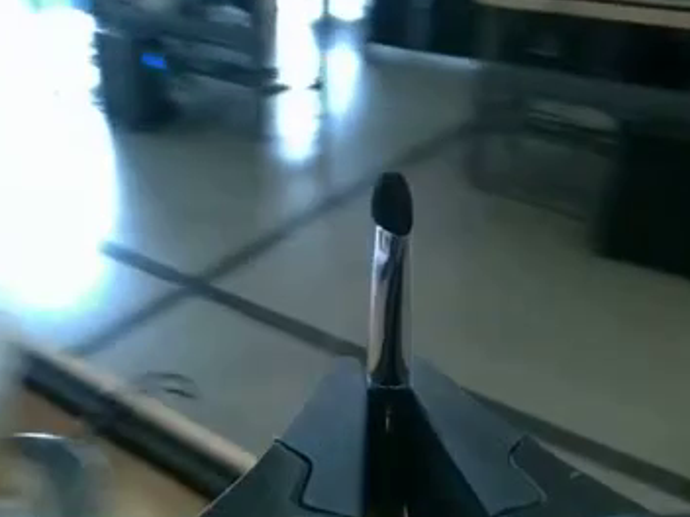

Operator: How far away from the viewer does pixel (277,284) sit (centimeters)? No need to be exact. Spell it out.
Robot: Two hundred seventeen centimetres
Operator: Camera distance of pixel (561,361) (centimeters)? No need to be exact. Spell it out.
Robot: One hundred eighty-nine centimetres
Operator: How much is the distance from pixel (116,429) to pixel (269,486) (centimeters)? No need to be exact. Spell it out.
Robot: Thirty-six centimetres
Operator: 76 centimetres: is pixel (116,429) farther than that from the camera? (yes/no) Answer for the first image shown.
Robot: No
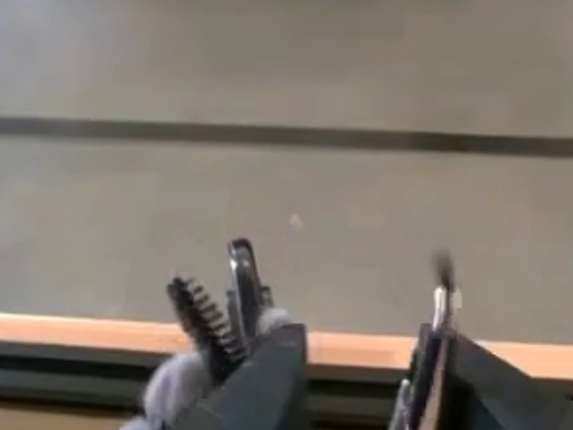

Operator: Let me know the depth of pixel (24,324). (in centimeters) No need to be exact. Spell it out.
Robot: Twenty-six centimetres
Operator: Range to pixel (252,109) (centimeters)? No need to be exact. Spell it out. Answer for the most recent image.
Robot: One hundred seventy-three centimetres
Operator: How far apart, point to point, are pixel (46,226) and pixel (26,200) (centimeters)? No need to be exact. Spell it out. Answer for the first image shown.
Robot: Twenty-eight centimetres
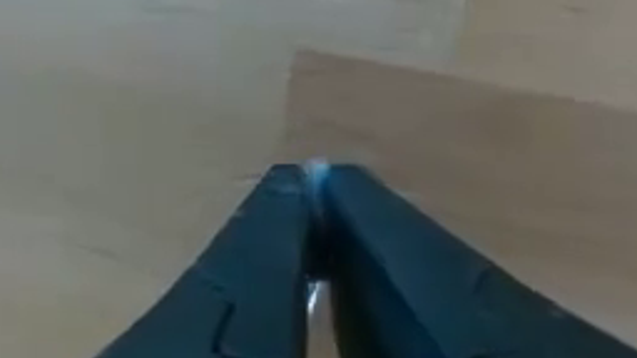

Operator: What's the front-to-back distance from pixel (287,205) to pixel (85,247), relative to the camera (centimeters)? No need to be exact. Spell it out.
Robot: Three centimetres
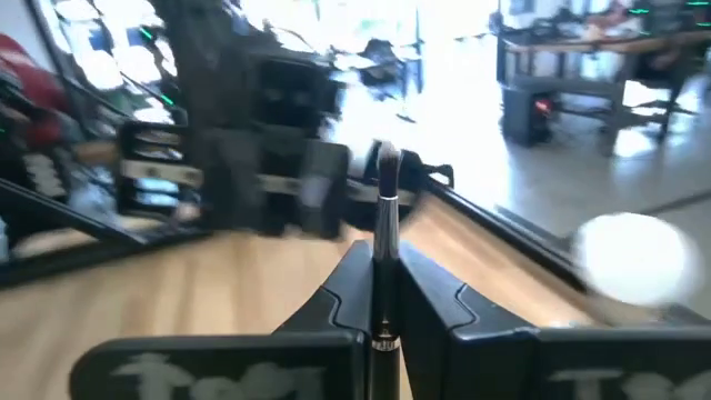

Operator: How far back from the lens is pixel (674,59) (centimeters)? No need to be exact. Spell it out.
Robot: Two hundred seventy-three centimetres
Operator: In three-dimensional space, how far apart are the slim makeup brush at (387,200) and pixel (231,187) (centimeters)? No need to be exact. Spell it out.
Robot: Twelve centimetres
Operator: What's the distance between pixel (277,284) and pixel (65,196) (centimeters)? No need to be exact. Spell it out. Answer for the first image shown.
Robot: One hundred eleven centimetres
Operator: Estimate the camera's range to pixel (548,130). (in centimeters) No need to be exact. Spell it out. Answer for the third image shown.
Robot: Ten centimetres
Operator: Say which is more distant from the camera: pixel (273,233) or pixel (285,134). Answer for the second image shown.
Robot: Pixel (285,134)
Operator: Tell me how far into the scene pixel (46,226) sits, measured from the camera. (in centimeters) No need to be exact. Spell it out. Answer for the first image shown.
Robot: Two hundred forty-three centimetres
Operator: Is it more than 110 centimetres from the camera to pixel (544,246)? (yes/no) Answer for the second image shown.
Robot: Yes
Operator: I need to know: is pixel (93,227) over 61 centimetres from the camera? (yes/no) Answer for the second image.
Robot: Yes
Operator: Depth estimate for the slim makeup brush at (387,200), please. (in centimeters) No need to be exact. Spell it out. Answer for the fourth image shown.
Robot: Ten centimetres
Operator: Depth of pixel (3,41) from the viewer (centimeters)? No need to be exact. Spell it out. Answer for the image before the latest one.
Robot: Eleven centimetres
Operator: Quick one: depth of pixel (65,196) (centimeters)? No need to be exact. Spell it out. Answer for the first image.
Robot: Two hundred sixty-five centimetres
